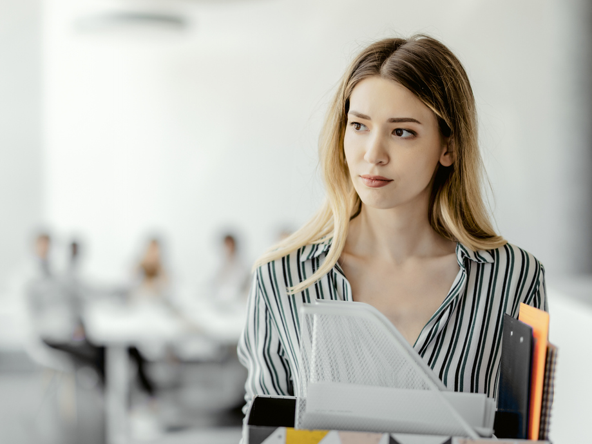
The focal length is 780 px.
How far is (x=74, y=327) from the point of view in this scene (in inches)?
238

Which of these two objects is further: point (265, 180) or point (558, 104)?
point (265, 180)

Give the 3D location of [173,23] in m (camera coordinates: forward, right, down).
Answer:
(6.88, -1.08, -1.75)

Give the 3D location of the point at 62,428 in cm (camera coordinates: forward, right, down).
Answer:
(560, -170, 151)

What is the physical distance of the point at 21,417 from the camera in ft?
19.3

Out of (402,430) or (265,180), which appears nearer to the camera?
(402,430)

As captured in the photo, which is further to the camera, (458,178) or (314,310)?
(458,178)

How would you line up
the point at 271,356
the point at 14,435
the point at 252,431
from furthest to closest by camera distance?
the point at 14,435
the point at 271,356
the point at 252,431

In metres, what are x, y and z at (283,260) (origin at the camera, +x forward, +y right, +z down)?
(1.37, -0.02, 0.07)

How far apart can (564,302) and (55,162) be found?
23.1 ft

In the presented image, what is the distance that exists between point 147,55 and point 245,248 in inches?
96.7

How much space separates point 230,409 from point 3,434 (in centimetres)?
166

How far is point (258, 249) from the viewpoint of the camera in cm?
904

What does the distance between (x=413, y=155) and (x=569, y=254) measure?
199 inches

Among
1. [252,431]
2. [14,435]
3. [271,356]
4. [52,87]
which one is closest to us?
[252,431]

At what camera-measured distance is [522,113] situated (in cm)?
876

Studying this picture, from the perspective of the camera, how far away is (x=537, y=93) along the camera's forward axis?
877 centimetres

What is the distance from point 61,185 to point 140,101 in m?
1.30

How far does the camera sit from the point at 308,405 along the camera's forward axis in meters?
1.01

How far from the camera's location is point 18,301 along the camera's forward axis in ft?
27.4

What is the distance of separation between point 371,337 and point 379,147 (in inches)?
11.9

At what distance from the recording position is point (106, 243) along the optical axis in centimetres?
886

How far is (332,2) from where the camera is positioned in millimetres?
8881
